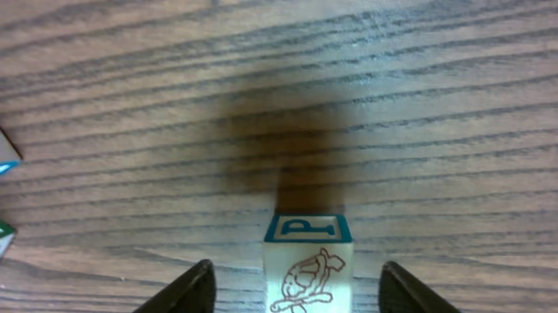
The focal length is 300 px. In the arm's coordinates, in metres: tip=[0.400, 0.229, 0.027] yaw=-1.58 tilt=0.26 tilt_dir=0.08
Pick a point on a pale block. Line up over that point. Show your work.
Pale block: at (308, 242)
Going straight down, the gripper lands at: (295, 273)
Gap right in the image ≈ 0.004 m
Gap up in the image ≈ 0.011 m
Image right, in the arm's axes = (cos(yaw), sin(yaw)) = (cos(-1.58), sin(-1.58)) = (-0.009, -1.000)
Image up, in the arm's axes = (-sin(yaw), cos(yaw)) = (1.000, -0.009)
Move = gap right × image right + gap up × image up = 0.004 × (-0.009, -1.000) + 0.011 × (1.000, -0.009) = (0.011, -0.004) m
Goal = tip + move = (0.400, 0.229) + (0.011, -0.004) = (0.411, 0.225) m
Length of the move = √(0.011² + (-0.004)²) = 0.012 m
Lined up before the move (within 0.02 m)? 0.012 < 0.02, so yes
